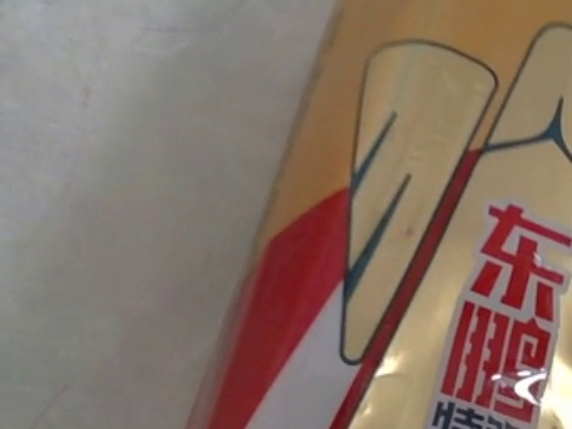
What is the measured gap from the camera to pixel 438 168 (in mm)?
95

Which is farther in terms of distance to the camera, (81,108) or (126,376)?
(81,108)

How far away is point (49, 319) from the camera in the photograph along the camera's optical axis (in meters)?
0.152

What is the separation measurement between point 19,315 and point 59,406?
0.89 inches

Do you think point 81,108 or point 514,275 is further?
point 81,108

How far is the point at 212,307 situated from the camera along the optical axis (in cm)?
15.3

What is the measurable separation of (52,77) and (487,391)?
132mm

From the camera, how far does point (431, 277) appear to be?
8.9cm

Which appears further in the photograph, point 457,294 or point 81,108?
point 81,108

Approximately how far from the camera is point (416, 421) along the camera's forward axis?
0.275 ft

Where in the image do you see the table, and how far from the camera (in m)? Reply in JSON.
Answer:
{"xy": [12, 211], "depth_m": 0.159}

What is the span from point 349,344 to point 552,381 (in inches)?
1.19

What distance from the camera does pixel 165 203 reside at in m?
0.161

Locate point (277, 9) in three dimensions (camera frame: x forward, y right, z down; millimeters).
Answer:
(179, -2, -53)

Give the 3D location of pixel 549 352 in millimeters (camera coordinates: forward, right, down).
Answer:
(90, 38, 20)

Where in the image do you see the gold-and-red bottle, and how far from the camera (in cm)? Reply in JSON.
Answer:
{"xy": [463, 294], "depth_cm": 8.9}

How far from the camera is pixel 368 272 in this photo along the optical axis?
89 mm

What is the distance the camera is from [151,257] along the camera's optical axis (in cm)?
15.7

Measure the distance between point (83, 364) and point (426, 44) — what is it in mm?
101
